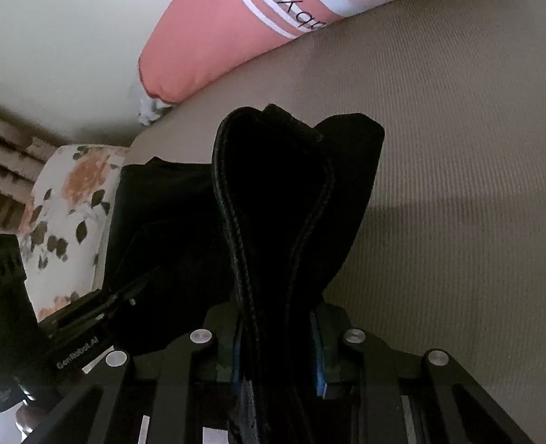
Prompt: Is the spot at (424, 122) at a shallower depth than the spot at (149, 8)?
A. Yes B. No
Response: A

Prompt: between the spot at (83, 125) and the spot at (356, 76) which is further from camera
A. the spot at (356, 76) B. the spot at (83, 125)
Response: B

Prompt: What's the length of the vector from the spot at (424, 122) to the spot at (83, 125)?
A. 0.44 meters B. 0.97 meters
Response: B

